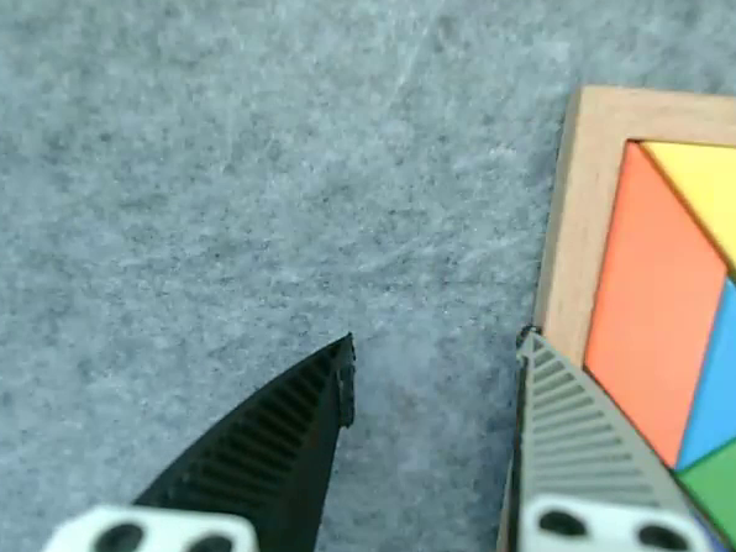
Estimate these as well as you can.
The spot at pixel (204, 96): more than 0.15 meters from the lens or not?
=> No.
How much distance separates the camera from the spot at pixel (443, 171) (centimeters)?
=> About 12.3 centimeters.
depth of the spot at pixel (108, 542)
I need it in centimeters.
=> About 7.5 centimeters.
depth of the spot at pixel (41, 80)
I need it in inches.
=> About 4.7 inches.
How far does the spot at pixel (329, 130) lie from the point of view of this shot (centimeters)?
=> About 12.1 centimeters.
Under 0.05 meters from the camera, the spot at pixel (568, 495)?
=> No.
